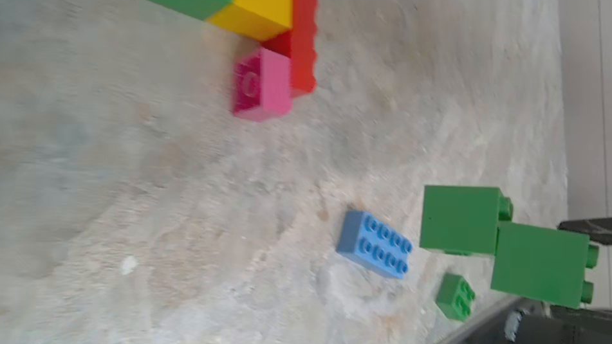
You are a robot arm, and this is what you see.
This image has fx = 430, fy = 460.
1. If a crop box centered on the yellow brick located at (256, 15) were slid until it was centered on the blue brick located at (376, 246), would it slide right or left?
[1] right
[2] left
[1]
2. Which of the yellow brick located at (256, 15) or the blue brick located at (376, 246) could be slid left, as the camera sees it, without getting any closer to the other?
[1] the blue brick
[2] the yellow brick
[2]
3. If the camera pans steadily, which direction, right or left, makes the small green brick located at (457, 297) drop out of view soonest?
[1] left
[2] right
[1]
4. If depth keying removed only the more distant of the small green brick located at (457, 297) and the yellow brick located at (256, 15), would the yellow brick located at (256, 15) disappear from the picture?
[1] yes
[2] no
[2]
